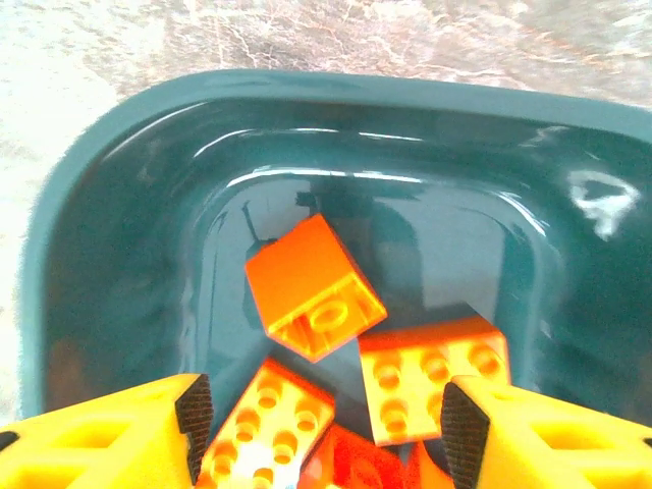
[request] How much distance separates the camera from the surface at (x=317, y=307)?
[reply] About 12.3 cm.
[request] Camera-to-teal tray located at (x=102, y=255) range?
[reply] About 10.3 cm.
[request] In this picture, how far from the camera is the surface at (x=86, y=150)?
[reply] About 8.1 cm.
[request] Give the depth of the surface at (x=534, y=230) relative to the camera.
[reply] About 13.9 cm.
[request] Let me know how far beyond the surface at (x=563, y=33) the surface at (x=216, y=433) sits along the viewing direction.
[reply] About 2.1 cm.
